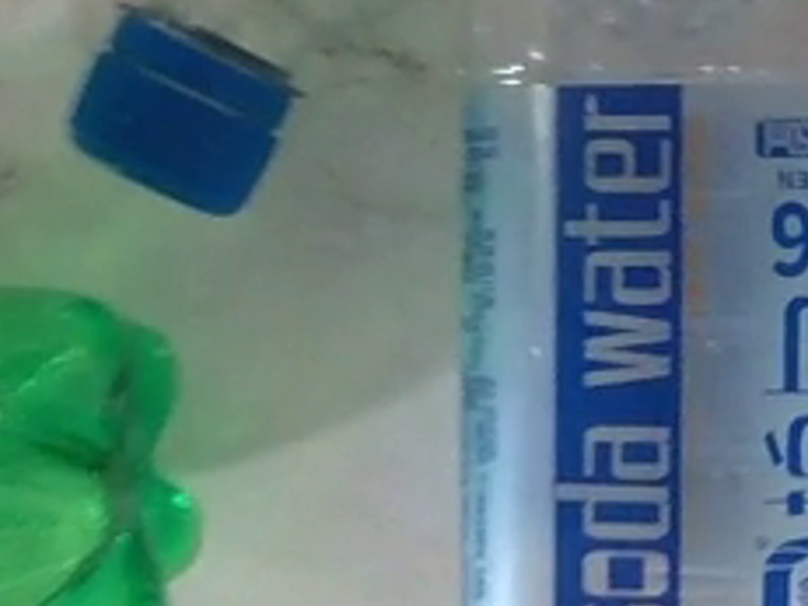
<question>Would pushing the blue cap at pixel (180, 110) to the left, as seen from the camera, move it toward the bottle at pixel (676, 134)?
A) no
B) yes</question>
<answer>A</answer>
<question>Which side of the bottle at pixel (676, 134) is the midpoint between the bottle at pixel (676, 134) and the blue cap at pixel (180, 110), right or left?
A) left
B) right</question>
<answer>A</answer>
